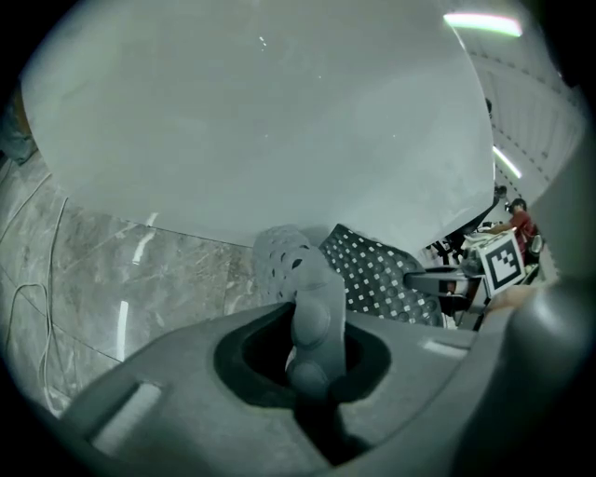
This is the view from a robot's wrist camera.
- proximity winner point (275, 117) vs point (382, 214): point (275, 117)
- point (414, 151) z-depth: 19.5 cm
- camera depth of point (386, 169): 23.3 cm
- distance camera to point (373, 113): 14.8 cm
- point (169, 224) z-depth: 30.5 cm
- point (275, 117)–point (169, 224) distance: 37.4 cm
